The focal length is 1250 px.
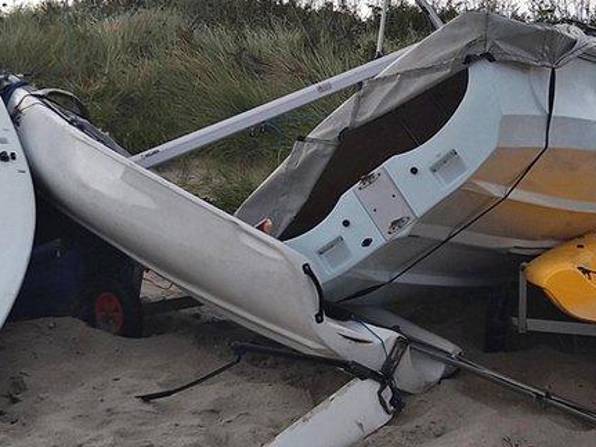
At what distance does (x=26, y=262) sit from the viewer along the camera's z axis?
5417mm

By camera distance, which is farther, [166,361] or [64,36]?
[64,36]

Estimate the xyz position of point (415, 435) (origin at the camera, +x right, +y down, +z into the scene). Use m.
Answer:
(0.42, 0.76, 4.53)

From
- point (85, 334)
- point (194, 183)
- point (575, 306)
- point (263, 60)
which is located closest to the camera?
point (575, 306)

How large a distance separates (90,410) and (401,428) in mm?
1188

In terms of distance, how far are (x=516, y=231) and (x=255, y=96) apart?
12.6ft

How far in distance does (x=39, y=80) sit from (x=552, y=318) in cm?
514

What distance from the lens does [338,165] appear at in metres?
6.04

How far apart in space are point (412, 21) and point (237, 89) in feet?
8.98

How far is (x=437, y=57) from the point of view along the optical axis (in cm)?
516

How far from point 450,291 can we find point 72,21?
6.14m

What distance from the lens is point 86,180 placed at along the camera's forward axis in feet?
18.6

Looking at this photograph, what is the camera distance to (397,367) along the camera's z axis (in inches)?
189

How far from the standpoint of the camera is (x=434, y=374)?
4.95 metres

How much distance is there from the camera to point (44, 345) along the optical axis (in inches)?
217

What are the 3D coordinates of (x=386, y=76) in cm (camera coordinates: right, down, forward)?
(38, -64, 550)

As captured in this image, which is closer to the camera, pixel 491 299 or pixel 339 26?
pixel 491 299

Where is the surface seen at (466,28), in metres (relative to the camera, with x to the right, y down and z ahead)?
(0.68, -0.78, 5.09)

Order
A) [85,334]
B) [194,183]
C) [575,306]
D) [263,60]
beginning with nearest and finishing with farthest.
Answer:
[575,306], [85,334], [194,183], [263,60]

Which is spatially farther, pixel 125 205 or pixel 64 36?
pixel 64 36

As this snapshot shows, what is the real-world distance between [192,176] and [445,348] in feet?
11.7

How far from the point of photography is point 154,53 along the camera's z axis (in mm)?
9978

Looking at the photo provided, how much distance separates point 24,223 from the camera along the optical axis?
18.3 ft
